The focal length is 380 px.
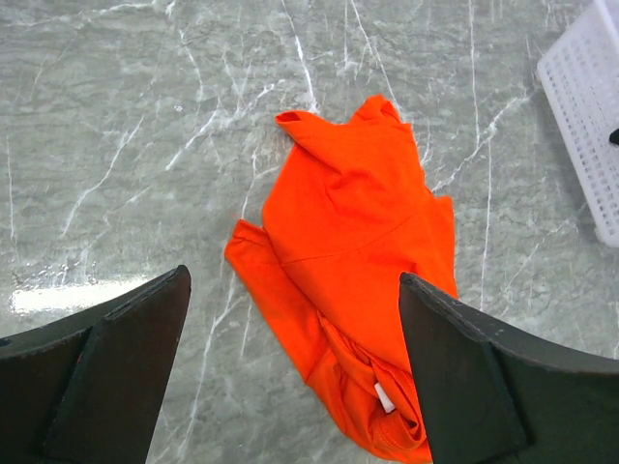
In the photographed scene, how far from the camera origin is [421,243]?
0.36m

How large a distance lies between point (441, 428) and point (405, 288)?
0.05 meters

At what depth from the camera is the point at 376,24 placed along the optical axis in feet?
1.62

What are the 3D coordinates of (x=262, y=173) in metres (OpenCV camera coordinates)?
(-0.046, -0.062, 0.383)

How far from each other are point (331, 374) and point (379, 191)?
0.18m

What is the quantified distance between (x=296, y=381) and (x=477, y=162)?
35.5 centimetres

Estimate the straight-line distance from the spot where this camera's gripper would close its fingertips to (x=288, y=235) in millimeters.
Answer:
207

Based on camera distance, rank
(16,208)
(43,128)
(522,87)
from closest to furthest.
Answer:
(16,208)
(43,128)
(522,87)

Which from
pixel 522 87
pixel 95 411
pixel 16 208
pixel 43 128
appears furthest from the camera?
pixel 522 87

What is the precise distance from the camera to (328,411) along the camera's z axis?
33.7 cm

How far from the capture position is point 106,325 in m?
0.09

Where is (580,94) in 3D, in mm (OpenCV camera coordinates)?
(346, -178, 475)

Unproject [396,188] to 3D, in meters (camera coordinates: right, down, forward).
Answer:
(0.086, -0.045, 0.372)

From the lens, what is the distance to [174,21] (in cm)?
39.3

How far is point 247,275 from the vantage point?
0.34 m

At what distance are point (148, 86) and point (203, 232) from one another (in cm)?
15.5

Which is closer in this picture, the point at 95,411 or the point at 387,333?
the point at 95,411

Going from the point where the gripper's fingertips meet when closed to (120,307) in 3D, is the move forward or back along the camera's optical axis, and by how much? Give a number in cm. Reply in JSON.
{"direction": "back", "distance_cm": 4.8}

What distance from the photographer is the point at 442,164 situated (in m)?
0.47

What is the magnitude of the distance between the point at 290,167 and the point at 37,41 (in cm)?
25.7

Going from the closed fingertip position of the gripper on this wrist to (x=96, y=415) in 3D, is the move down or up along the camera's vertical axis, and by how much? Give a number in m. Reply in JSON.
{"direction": "down", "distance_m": 0.024}

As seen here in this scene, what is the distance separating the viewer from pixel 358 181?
1.228 ft

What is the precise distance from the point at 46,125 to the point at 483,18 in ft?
1.98

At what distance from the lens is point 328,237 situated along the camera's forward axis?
1.189 feet

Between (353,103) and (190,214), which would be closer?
(190,214)

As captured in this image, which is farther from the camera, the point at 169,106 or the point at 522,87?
the point at 522,87

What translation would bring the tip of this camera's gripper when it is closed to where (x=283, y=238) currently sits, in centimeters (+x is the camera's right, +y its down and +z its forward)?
(-1.7, -1.4, 20.3)
